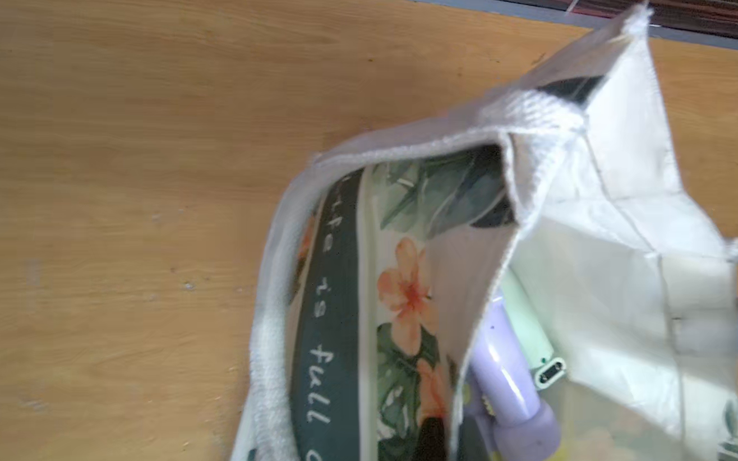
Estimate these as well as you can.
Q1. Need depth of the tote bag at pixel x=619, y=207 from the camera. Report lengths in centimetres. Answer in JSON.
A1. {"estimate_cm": 17.7}

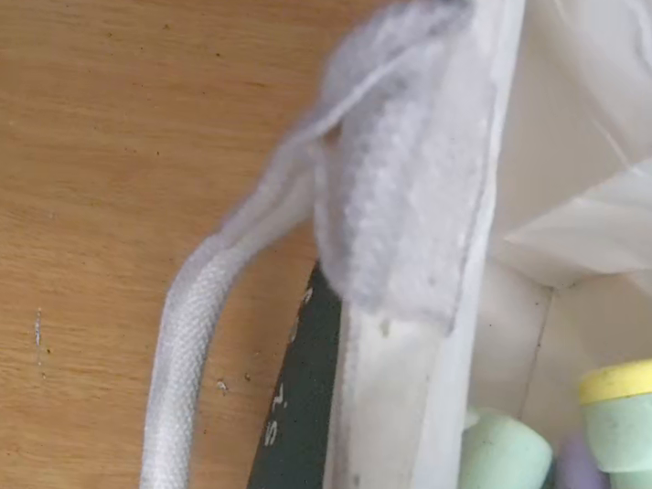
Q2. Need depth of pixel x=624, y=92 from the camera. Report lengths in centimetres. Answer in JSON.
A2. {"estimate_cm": 12.6}

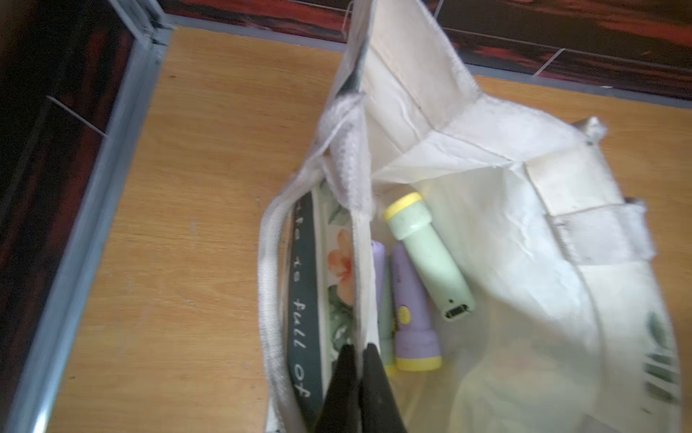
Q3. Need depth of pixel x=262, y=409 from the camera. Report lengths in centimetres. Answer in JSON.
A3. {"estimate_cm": 27.7}

